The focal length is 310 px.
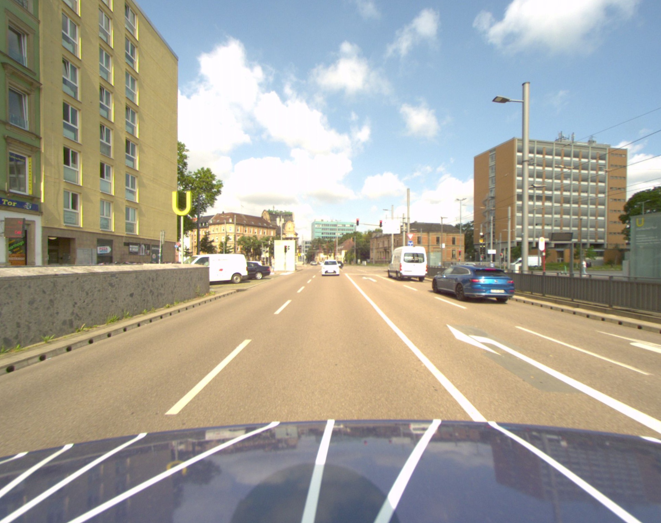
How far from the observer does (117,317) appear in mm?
7712

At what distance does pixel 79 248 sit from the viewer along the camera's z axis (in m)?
20.5

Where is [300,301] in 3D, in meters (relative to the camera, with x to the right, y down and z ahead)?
(-1.22, 1.61, 12.55)

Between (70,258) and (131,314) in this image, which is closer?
(131,314)

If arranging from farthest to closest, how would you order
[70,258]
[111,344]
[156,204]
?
1. [156,204]
2. [70,258]
3. [111,344]

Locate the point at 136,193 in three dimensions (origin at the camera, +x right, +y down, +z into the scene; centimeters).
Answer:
(-1617, -562, 2627)

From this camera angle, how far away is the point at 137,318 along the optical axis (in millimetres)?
8456

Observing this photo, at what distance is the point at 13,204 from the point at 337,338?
19.4 meters

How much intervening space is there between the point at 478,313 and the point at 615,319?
135 inches

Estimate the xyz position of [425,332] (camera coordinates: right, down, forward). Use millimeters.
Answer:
(2215, 1662, 7294)

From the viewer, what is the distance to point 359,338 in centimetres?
678

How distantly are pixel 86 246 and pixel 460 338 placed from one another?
78.7 ft

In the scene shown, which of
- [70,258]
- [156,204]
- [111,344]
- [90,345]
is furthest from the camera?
[156,204]

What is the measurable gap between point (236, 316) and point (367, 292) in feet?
25.8

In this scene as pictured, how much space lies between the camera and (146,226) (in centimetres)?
2759

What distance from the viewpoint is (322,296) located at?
14.2 metres

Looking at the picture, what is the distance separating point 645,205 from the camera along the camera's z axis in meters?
73.7

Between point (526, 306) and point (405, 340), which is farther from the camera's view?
point (526, 306)

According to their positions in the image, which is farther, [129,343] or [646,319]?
[646,319]

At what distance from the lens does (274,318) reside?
8.97 meters

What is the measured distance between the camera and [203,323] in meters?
8.60

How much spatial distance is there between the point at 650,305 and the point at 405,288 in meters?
11.1

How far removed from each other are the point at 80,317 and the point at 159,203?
26.4 m
